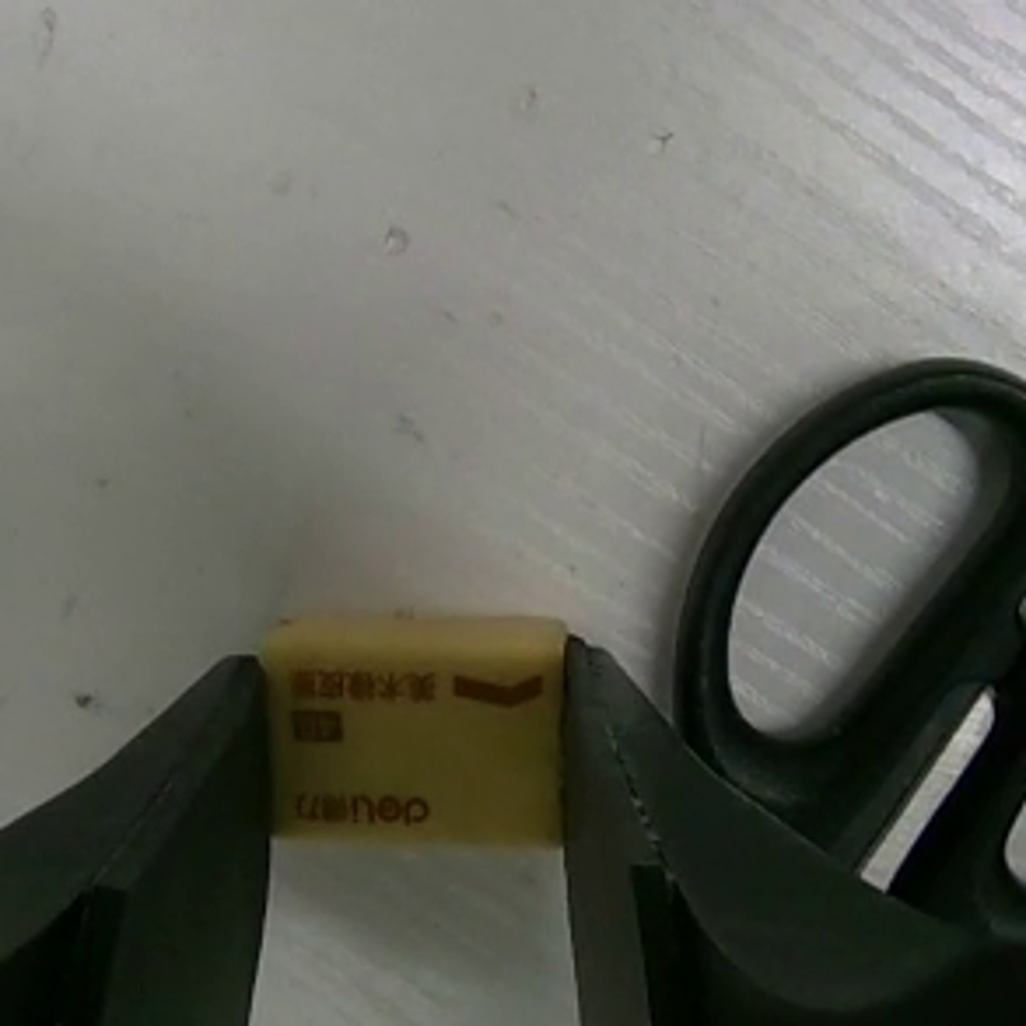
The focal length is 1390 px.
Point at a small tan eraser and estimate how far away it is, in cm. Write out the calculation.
Pixel: (411, 723)
Endpoints: (414, 621), (414, 842)
Size in the image = 842 - 621 = 221 px
True size ≈ 2.3 cm
Distance from the camera = focal length · true size / size in the image = 1390 · 2.3 / 221 = 14.5 cm
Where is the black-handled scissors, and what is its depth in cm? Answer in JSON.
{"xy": [838, 782], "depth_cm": 14.5}
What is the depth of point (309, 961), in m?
0.159
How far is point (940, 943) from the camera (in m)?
0.073
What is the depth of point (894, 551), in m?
0.145
